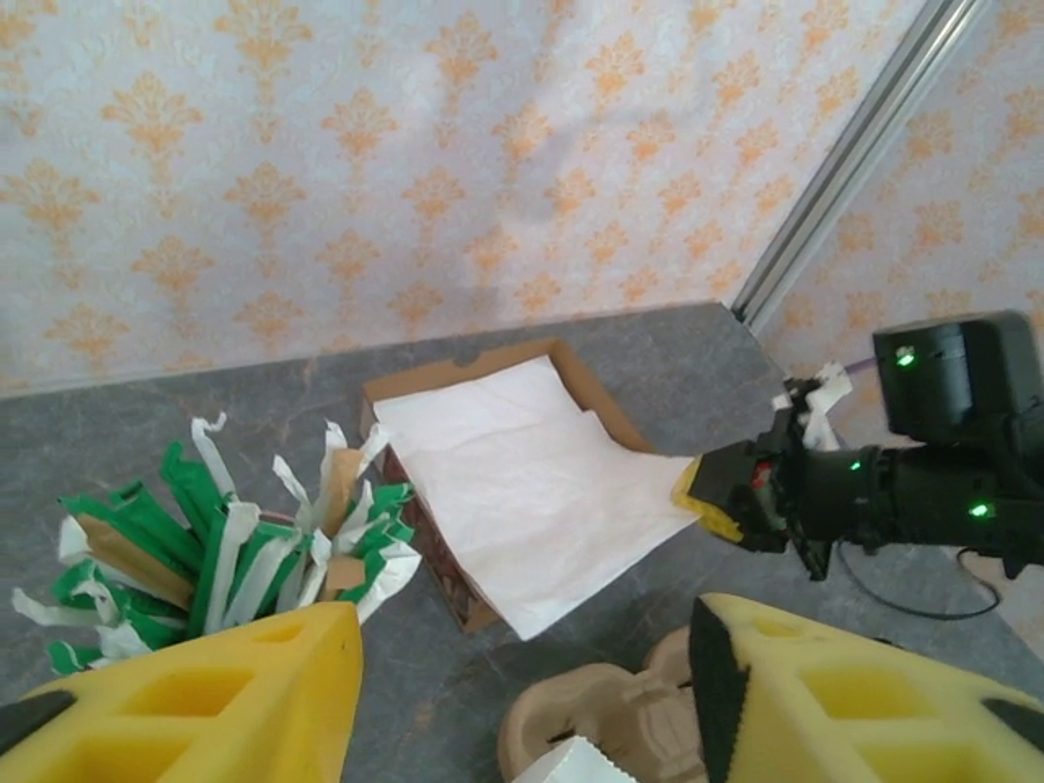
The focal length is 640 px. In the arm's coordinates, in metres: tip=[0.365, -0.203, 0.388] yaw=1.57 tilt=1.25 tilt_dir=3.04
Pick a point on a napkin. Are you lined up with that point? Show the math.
Napkin: at (522, 491)
Going straight down, the gripper lands: below the picture
Offset right in the picture ≈ 0.099 m
Offset up in the picture ≈ 0.277 m
Picture right, in the arm's axes = (cos(yaw), sin(yaw)) = (cos(1.57), sin(1.57)) = (0.001, 1.000)
Picture up, in the arm's axes = (-sin(yaw), cos(yaw)) = (-1.000, 0.001)
Move = offset right * picture right + offset up * picture up = 0.099 * (0.001, 1.000) + 0.277 * (-1.000, 0.001) = (-0.277, 0.099) m
Target = tip + move = (0.365, -0.203) + (-0.277, 0.099) = (0.088, -0.104) m
Length of the move = sqrt((-0.277)^2 + 0.099^2) = 0.294 m
Lined up (within 0.02 m)? 0.294 >= 0.02, so no
